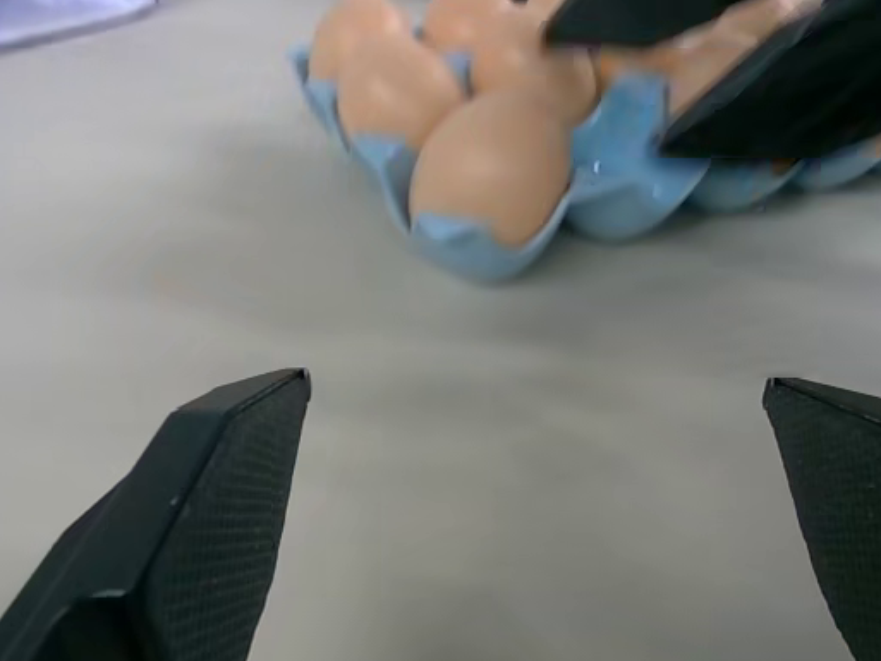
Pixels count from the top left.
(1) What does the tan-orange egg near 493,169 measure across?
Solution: Roughly 0.041 m.
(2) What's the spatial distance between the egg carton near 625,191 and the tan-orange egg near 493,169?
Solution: Roughly 0.037 m.
